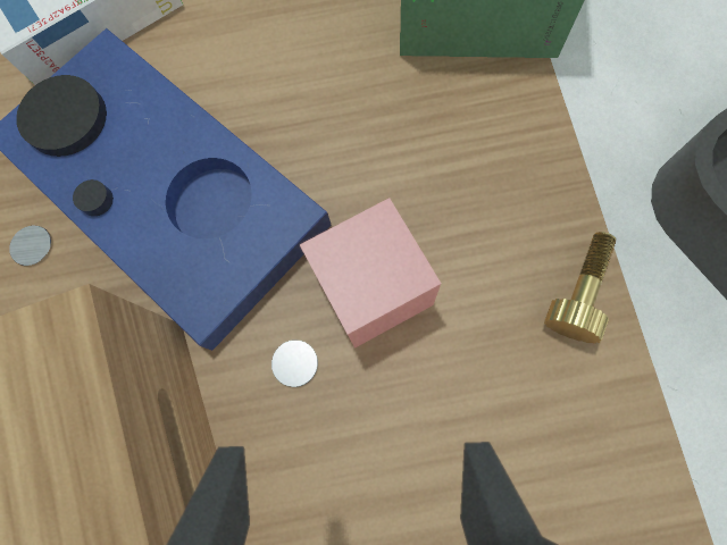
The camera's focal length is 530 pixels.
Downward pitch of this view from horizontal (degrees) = 74
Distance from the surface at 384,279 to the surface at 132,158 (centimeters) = 14.0
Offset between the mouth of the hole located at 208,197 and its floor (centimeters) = 1.2
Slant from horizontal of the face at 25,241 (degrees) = 0
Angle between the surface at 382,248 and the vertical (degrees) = 90
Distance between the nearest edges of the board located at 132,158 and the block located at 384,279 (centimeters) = 1.0
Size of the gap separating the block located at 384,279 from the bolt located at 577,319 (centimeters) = 4.8
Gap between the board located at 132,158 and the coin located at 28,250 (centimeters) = 1.4
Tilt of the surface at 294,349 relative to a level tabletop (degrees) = 0
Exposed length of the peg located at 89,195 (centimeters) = 0.6
